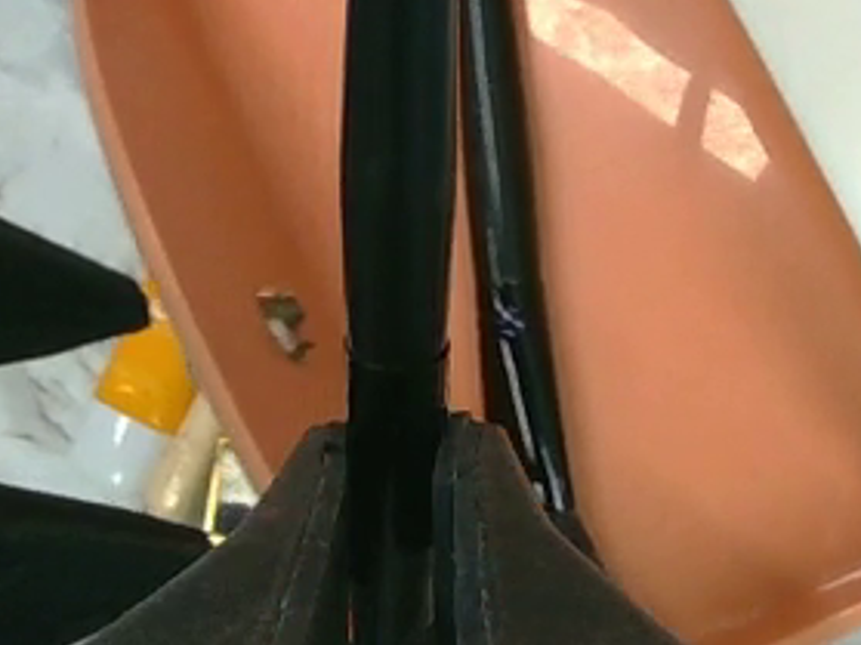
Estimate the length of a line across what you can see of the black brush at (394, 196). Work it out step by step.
True size ≈ 1.1 cm
Edges: (345, 196), (453, 198)
Size in pixels = √((453 − 345)² + (198 − 196)²) = 108 px
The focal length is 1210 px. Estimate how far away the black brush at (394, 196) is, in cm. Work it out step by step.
Distance from the camera = focal length × true size ÷ size in pixels = 1210 × 1.1 ÷ 108 = 12.3 cm
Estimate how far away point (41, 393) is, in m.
0.47
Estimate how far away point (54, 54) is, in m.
0.47
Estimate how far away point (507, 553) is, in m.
0.10
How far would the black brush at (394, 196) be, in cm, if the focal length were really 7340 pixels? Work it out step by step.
Distance from the camera = focal length × true size ÷ size in pixels = 7340 × 1.1 ÷ 108 = 74.8 cm
